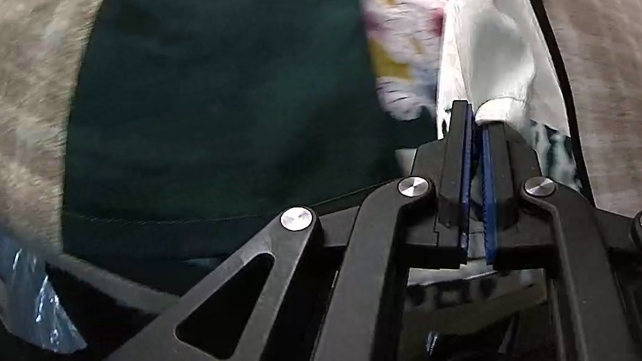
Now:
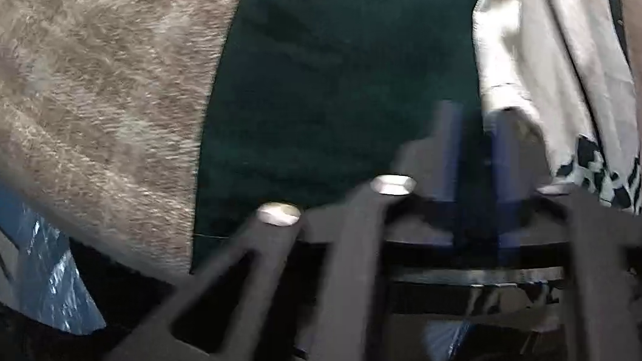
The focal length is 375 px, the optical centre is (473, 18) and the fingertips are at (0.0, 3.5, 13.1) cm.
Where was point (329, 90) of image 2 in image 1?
[171, 76]
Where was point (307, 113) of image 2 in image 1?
[152, 98]
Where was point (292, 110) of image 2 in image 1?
[139, 96]
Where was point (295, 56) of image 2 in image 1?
[144, 48]
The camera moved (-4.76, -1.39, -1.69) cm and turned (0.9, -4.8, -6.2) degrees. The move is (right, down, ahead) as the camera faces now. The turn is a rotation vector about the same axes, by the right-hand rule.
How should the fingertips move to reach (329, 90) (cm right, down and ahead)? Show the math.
Same point in image 1: (171, 76)
Lens distortion: too large to triangulate
Depth by eye ~ 12.6 cm
Right of the camera ~ -5.2 cm
Down from the camera ~ 2.6 cm
Offset = (right, down, depth) - fingertips = (-5.2, 2.6, 12.6) - (0.0, 3.5, 13.1) = (-5.2, -0.9, -0.5) cm
Would the fingertips close on that exact spot? no
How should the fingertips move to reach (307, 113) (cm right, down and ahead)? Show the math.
Same point in image 1: (152, 98)
Lens distortion: too large to triangulate
Depth by eye ~ 11.7 cm
Right of the camera ~ -5.7 cm
Down from the camera ~ 3.3 cm
Offset = (right, down, depth) - fingertips = (-5.7, 3.3, 11.7) - (0.0, 3.5, 13.1) = (-5.7, -0.2, -1.4) cm
Would the fingertips close on that exact spot? no
